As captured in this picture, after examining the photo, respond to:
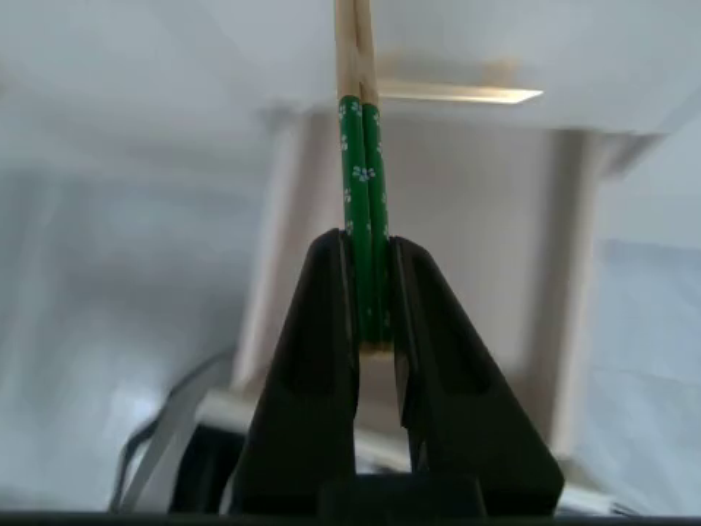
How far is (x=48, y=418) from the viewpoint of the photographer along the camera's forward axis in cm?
121.2

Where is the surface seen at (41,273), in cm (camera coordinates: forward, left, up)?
(120.8, 80.8, -2.9)

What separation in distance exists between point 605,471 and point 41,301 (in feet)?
4.40

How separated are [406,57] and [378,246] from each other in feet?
1.00

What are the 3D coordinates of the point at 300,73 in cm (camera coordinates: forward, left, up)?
(44.7, 4.8, 17.8)

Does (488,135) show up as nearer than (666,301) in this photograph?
Yes

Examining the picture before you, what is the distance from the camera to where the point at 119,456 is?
3.802 ft

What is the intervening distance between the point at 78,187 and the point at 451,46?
3.695 feet

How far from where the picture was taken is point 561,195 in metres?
0.57

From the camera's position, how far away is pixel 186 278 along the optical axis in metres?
1.10

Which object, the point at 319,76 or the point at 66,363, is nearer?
the point at 319,76

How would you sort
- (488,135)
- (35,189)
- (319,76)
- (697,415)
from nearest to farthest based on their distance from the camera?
(319,76) < (488,135) < (697,415) < (35,189)

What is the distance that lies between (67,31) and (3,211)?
2.907ft

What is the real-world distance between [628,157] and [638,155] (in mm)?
11

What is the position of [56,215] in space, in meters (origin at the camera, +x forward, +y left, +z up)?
(1.196, 0.761, 0.123)

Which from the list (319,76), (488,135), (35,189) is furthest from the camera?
(35,189)

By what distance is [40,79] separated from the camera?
57.8cm

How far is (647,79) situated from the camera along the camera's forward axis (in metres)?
0.36

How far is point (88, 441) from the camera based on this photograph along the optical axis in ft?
3.88

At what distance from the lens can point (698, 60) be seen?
1.067 ft

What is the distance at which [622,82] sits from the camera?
0.37 meters

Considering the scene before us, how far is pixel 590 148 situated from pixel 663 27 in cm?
19.3

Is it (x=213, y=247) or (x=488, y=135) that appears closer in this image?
(x=488, y=135)
